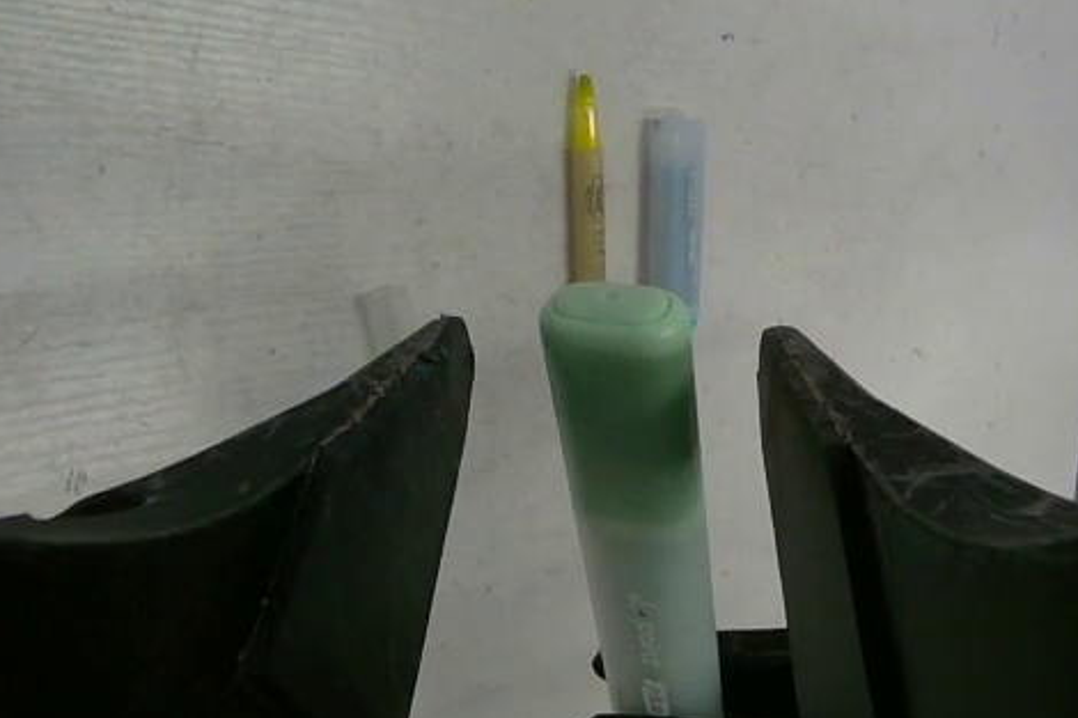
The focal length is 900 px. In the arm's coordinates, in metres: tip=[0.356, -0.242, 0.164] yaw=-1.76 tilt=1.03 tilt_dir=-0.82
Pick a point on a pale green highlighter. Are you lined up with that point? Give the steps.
Pale green highlighter: at (618, 342)
Spot straight below the gripper: (611, 343)
Gap right in the image: about -0.008 m
Gap up in the image: about 0.004 m
Image right, in the arm's axes = (cos(yaw), sin(yaw)) = (cos(-1.76), sin(-1.76)) = (-0.188, -0.982)
Image up, in the arm's axes = (-sin(yaw), cos(yaw)) = (0.982, -0.188)
Move = gap right * image right + gap up * image up = -0.008 * (-0.188, -0.982) + 0.004 * (0.982, -0.188) = (0.005, 0.007) m
Target = tip + move = (0.356, -0.242) + (0.005, 0.007) = (0.361, -0.235) m
Length of the move = sqrt(0.005^2 + 0.007^2) = 0.009 m
Lined up (within 0.02 m)? 0.009 < 0.02, so yes
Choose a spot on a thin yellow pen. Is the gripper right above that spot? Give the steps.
Thin yellow pen: at (586, 154)
Spot straight below the gripper: (611, 343)
Gap right in the image: about 0.110 m (as if seen from straight overhead; perspective puts the point's pixel left of the landing spot)
Gap up in the image: about 0.026 m
Image right, in the arm's axes = (cos(yaw), sin(yaw)) = (cos(-1.76), sin(-1.76)) = (-0.188, -0.982)
Image up, in the arm's axes = (-sin(yaw), cos(yaw)) = (0.982, -0.188)
Move = gap right * image right + gap up * image up = 0.110 * (-0.188, -0.982) + 0.026 * (0.982, -0.188) = (0.005, -0.113) m
Target = tip + move = (0.356, -0.242) + (0.005, -0.113) = (0.361, -0.355) m
Length of the move = sqrt(0.005^2 + (-0.113)^2) = 0.113 m
Lined up (within 0.02 m)? 0.113 >= 0.02, so no
